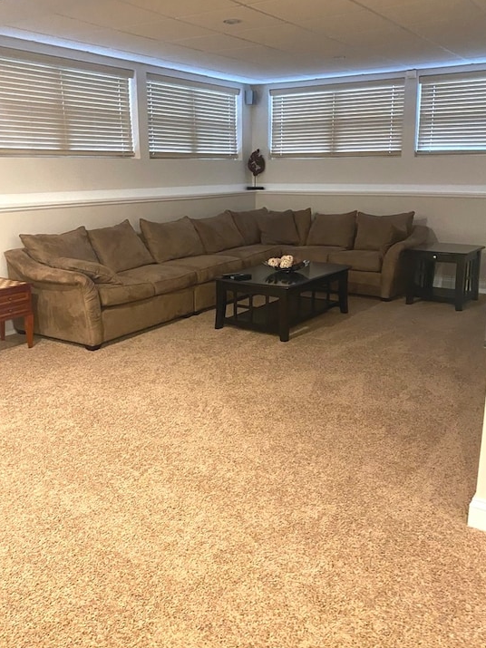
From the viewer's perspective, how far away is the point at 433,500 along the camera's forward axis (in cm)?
249

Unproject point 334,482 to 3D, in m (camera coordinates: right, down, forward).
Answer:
(0.40, 0.69, 2.63)

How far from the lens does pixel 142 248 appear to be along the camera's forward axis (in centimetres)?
548

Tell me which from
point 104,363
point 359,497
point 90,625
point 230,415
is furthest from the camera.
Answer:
point 104,363

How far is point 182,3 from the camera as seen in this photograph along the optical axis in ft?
12.2

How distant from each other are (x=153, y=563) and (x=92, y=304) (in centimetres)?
252

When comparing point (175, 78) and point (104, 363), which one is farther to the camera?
point (175, 78)

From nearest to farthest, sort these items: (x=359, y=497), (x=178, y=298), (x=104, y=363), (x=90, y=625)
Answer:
(x=90, y=625) → (x=359, y=497) → (x=104, y=363) → (x=178, y=298)

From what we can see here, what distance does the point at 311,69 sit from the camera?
622cm

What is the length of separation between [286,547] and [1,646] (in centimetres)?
97

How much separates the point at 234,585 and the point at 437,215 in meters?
5.26

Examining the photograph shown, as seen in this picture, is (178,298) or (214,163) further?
(214,163)

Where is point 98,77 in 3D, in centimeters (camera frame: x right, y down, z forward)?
(-133, -227, 543)

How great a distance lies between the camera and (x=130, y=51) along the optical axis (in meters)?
5.24

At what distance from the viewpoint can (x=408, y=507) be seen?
8.02 ft

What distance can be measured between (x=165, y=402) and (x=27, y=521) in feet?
3.98

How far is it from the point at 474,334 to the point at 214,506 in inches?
122

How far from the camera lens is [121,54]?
541 cm

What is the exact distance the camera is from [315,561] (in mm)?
2128

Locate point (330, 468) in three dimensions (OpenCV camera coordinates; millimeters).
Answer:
(396, 653, 2747)

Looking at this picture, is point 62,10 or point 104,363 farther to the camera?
point 104,363

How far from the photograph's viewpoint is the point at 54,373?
3956 millimetres

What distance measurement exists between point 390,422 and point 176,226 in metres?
3.43
